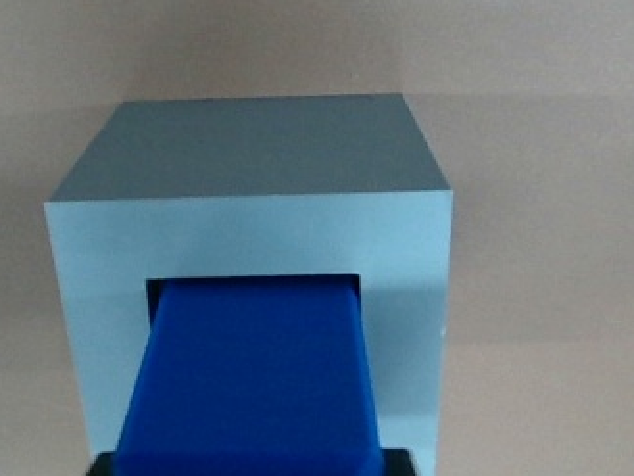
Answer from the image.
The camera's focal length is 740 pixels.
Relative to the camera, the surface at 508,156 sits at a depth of 24.4cm.
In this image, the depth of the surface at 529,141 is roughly 24.2cm.
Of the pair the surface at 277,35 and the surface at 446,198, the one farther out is the surface at 277,35.
